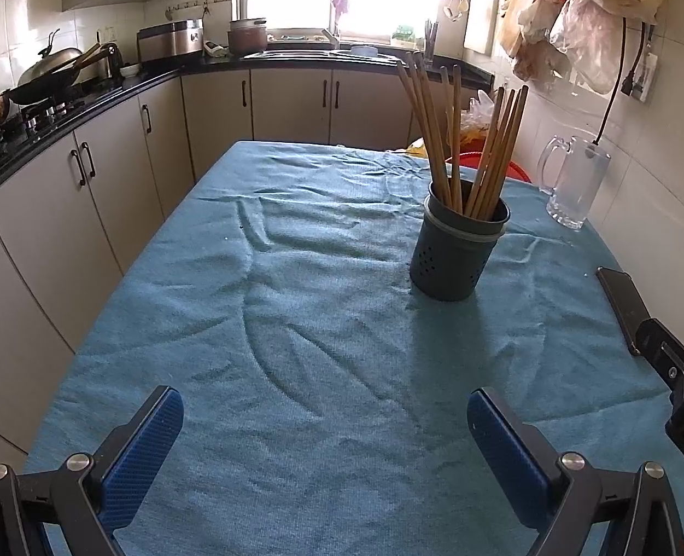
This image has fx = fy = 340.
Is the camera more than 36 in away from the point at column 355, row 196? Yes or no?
No
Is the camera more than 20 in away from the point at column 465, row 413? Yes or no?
No
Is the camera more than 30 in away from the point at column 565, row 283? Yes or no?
No
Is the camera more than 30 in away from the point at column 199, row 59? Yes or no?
Yes
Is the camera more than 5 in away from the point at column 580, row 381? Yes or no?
Yes
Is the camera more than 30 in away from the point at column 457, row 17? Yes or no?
Yes
